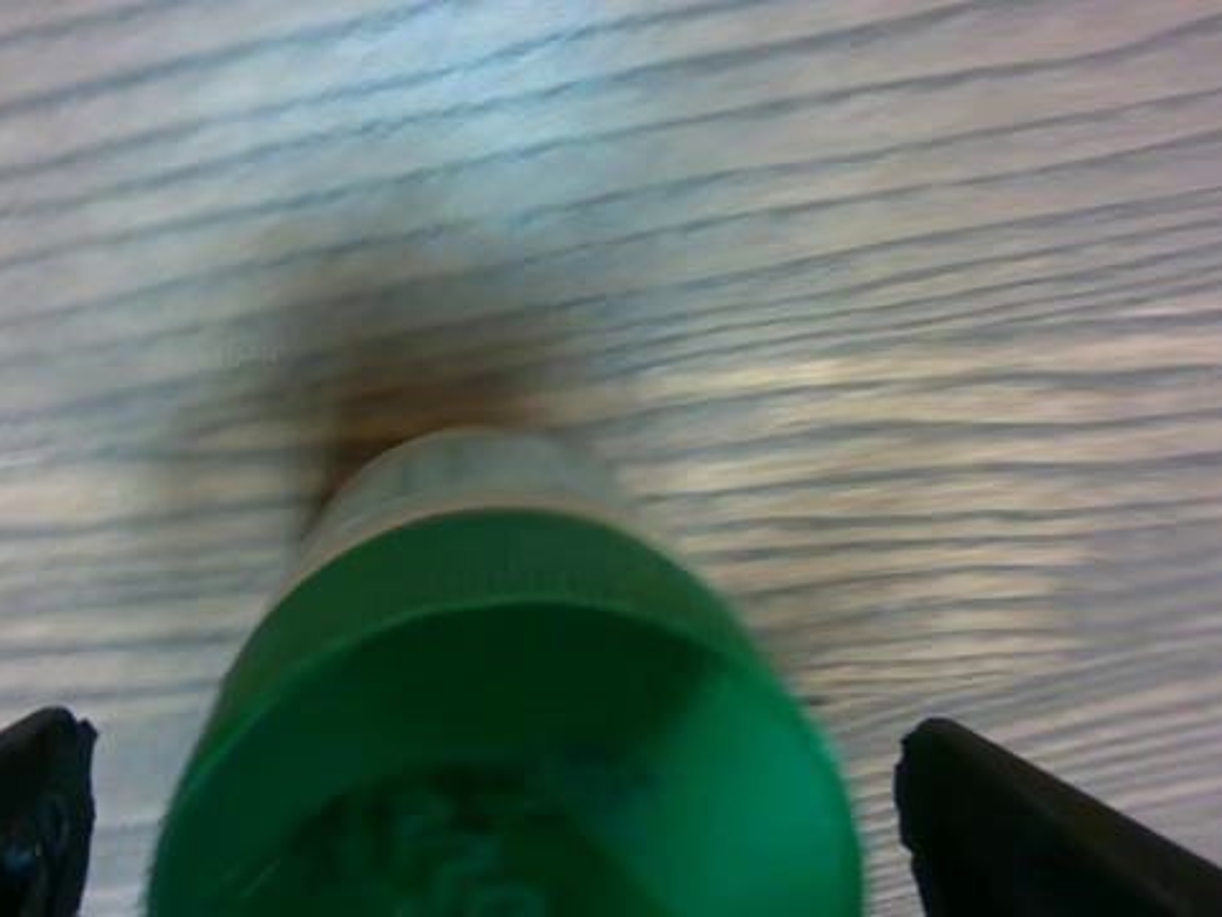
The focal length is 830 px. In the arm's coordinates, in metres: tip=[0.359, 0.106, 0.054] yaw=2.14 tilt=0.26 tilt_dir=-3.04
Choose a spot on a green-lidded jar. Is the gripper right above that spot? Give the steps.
Green-lidded jar: pixel (510, 742)
Where the gripper would land: (515, 758)
Offset right in the image ≈ -0.003 m
Offset up in the image ≈ 0.015 m
Image right, in the arm's axes = (cos(yaw), sin(yaw)) = (cos(2.14), sin(2.14)) = (-0.539, 0.842)
Image up, in the arm's axes = (-sin(yaw), cos(yaw)) = (-0.842, -0.539)
Move = offset right × image right + offset up × image up = -0.003 × (-0.539, 0.842) + 0.015 × (-0.842, -0.539) = (-0.011, -0.011) m
New position = tip + move = (0.359, 0.106) + (-0.011, -0.011) = (0.348, 0.095) m
Distance to move = √((-0.011)² + (-0.011)²) = 0.016 m
Lined up (within 0.02 m)? 0.016 < 0.02, so yes
